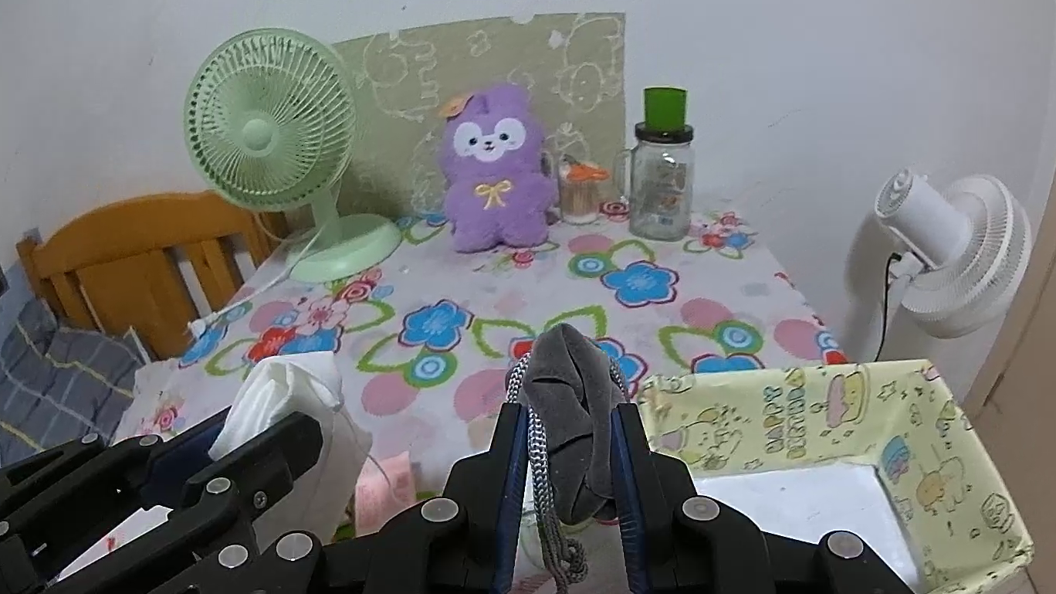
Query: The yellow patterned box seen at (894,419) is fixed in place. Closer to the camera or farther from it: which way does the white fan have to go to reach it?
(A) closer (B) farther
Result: (A)
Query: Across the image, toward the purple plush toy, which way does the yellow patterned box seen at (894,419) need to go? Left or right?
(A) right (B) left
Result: (B)
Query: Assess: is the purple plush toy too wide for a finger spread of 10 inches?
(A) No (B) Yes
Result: (A)
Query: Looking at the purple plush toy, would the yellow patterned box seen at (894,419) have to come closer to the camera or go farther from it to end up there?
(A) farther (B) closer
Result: (A)
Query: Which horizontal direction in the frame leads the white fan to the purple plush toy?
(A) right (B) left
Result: (B)
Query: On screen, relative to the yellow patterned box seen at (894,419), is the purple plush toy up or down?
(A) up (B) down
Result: (A)
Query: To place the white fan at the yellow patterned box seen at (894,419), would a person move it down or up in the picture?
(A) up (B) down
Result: (B)
